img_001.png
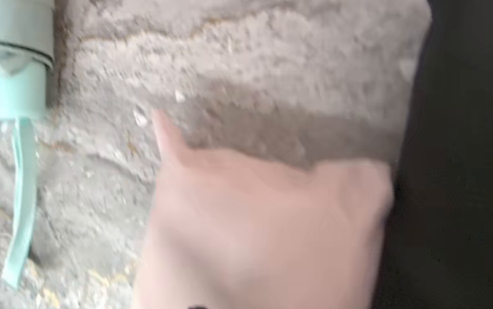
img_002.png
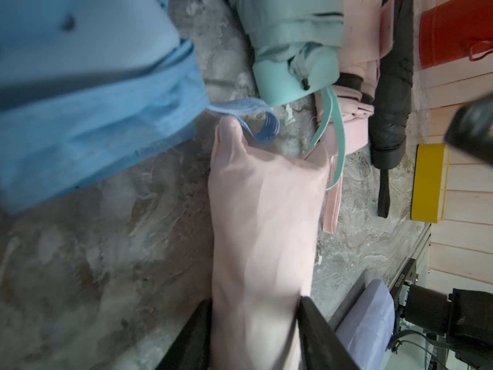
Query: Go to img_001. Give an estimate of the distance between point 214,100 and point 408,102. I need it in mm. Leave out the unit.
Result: 64
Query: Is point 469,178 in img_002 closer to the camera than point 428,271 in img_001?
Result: No
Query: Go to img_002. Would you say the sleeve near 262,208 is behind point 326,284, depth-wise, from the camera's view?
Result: No
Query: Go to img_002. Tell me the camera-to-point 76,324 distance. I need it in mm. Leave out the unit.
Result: 78
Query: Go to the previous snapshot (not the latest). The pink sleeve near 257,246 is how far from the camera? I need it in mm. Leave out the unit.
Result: 126
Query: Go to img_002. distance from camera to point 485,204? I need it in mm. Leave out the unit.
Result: 478
